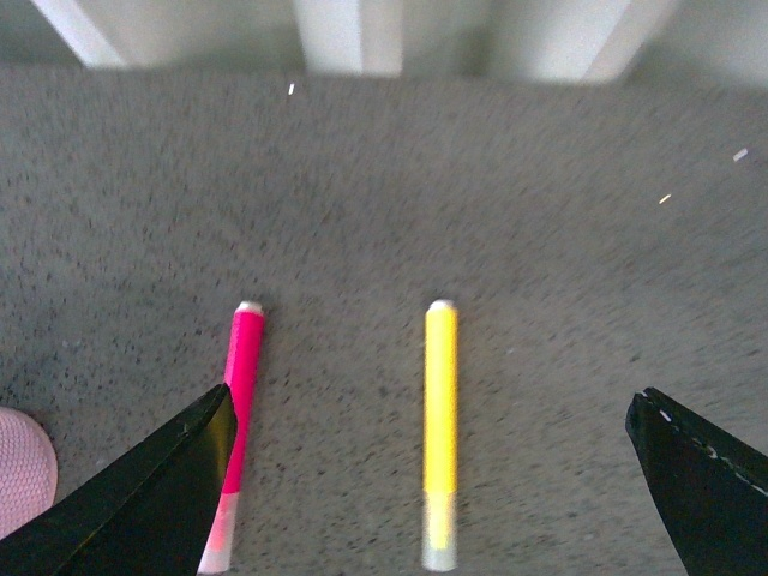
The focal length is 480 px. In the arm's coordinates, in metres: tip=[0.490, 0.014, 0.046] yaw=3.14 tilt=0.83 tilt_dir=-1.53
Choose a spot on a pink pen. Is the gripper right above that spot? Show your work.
Pink pen: pixel (249, 317)
Where the gripper would land: (410, 427)
Gap right in the picture ≈ -0.087 m
Gap up in the picture ≈ 0.055 m
Picture right, in the arm's axes = (cos(yaw), sin(yaw)) = (cos(3.14), sin(3.14)) = (-1.000, 0.002)
Picture up, in the arm's axes = (-sin(yaw), cos(yaw)) = (-0.002, -1.000)
Move = gap right × picture right + gap up × picture up = -0.087 × (-1.000, 0.002) + 0.055 × (-0.002, -1.000) = (0.087, -0.055) m
Target = tip + move = (0.490, 0.014) + (0.087, -0.055) = (0.577, -0.041) m
Distance to move = √(0.087² + (-0.055)²) = 0.103 m
Lined up (within 0.02 m)? 0.103 ≥ 0.02, so no
